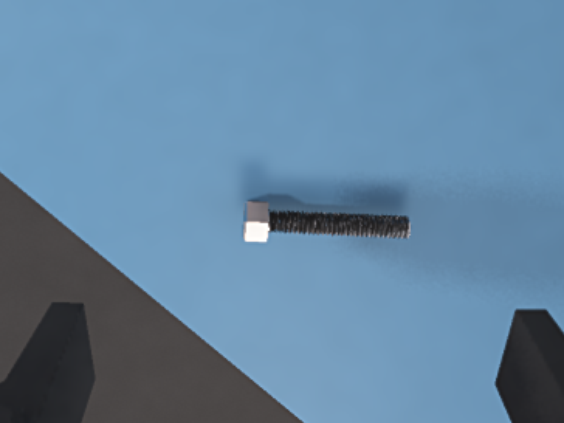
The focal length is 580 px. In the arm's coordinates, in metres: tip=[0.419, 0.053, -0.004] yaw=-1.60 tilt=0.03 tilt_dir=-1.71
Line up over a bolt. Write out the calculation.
Bolt: at (319, 223)
Going straight down, the gripper lands at: (281, 188)
Error right in the image ≈ 0.012 m
Error up in the image ≈ -0.008 m
Image right, in the arm's axes = (cos(yaw), sin(yaw)) = (cos(-1.60), sin(-1.60)) = (-0.029, -1.000)
Image up, in the arm's axes = (-sin(yaw), cos(yaw)) = (1.000, -0.029)
Move = error right × image right + error up × image up = 0.012 × (-0.029, -1.000) + (-0.008) × (1.000, -0.029) = (-0.008, -0.012) m
Goal = tip + move = (0.419, 0.053) + (-0.008, -0.012) = (0.411, 0.041) m
Distance to move = √((-0.008)² + (-0.012)²) = 0.014 m
Already lined up (within 0.02 m)? 0.014 < 0.02, so yes
